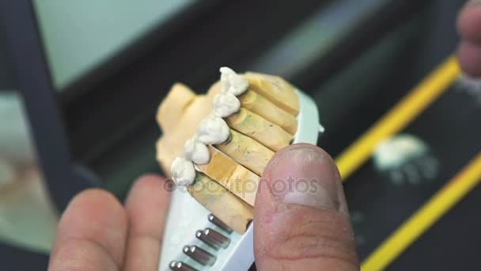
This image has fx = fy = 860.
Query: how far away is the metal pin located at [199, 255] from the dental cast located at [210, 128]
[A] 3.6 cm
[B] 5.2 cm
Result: A
